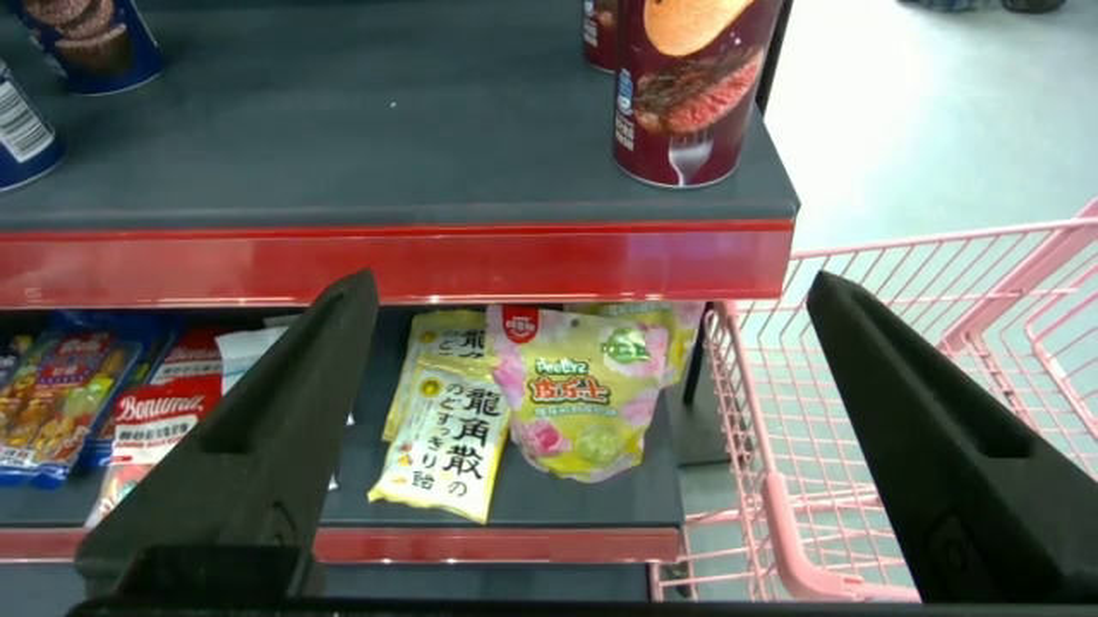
Compared to the blue can seen at (x=93, y=40), does the yellow packet lie to the left or the right in this wrist-camera image?
=> Right.
Going by the picture alone, is the blue can seen at (x=93, y=40) up or down from the yellow packet? One word.
=> Up.
Is the width of the yellow packet over 0.2 m? (yes/no)
=> No.
Which direction, right or left, gets the maroon can seen at (x=695, y=41) over to the yellow packet?
=> Left.
Along the camera's depth axis, is the maroon can seen at (x=695, y=41) farther or closer than the blue can seen at (x=93, y=40)?
=> Closer.
If the robot picked up the yellow packet, which way would it have to carry it in the image to reach the maroon can seen at (x=695, y=41), down or up?
=> Up.
What depth direction, closer to the camera or farther from it, takes the yellow packet to the maroon can seen at (x=695, y=41)?
=> Closer.
